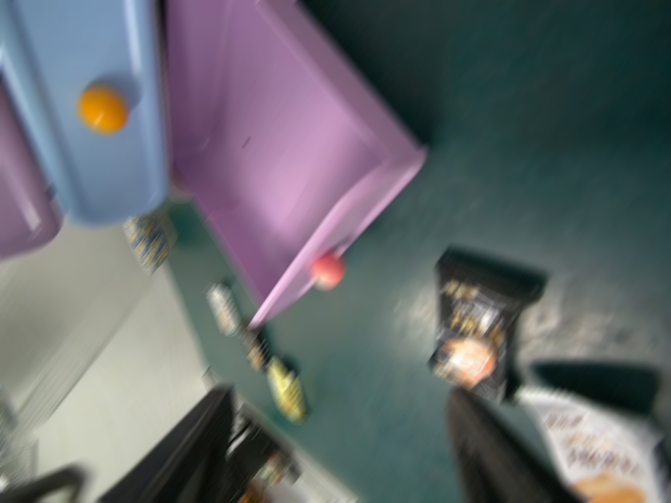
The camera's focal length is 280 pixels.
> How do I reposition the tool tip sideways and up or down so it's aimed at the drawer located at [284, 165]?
0.041 meters left; 0.038 meters up.
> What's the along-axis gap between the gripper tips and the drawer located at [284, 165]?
0.185 meters.
